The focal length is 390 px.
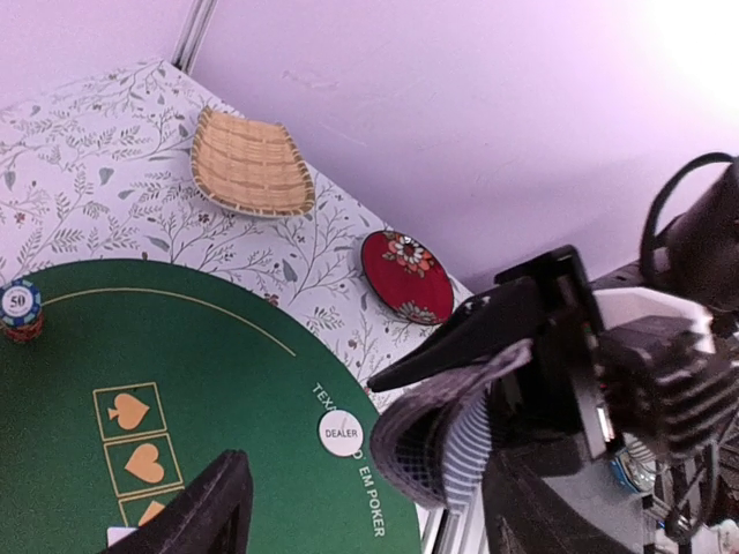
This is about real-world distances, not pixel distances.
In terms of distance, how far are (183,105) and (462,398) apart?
592 millimetres

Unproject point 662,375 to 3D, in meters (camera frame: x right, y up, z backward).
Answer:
(0.068, -0.024, -0.071)

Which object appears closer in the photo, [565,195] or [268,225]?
[268,225]

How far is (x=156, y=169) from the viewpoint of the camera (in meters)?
0.426

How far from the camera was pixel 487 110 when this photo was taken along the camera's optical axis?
0.531 metres

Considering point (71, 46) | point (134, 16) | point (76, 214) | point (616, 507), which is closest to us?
point (76, 214)

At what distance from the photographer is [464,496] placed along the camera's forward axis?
11.3cm

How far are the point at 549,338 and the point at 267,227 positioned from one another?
0.391m

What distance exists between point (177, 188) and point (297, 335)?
0.229m

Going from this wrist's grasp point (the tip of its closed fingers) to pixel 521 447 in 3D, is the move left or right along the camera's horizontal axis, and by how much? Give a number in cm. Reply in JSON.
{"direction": "right", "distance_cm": 6.3}

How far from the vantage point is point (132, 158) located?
0.413 meters

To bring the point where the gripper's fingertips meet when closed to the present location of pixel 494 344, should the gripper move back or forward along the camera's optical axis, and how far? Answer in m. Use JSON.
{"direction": "forward", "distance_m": 0.051}

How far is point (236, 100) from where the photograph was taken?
656mm

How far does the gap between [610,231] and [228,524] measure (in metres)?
0.659

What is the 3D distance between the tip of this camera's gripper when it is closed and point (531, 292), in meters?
0.095

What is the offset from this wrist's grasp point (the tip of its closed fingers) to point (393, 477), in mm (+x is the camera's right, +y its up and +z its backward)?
(9, -17, -27)

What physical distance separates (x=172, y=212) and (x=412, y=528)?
1.386 ft

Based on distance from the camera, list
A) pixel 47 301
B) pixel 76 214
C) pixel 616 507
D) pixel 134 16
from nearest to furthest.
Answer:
pixel 47 301, pixel 76 214, pixel 134 16, pixel 616 507

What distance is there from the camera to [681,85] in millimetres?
399

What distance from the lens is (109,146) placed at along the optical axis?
0.403 m

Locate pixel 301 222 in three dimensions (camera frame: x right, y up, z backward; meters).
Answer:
(-0.086, 0.067, -0.516)

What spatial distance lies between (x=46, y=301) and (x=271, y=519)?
0.271m

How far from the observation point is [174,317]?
0.338 m

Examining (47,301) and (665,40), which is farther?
(665,40)

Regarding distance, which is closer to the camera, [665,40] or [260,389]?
[260,389]

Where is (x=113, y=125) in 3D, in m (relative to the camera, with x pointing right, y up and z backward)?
(-0.336, 0.196, -0.425)

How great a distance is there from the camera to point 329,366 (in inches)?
15.86
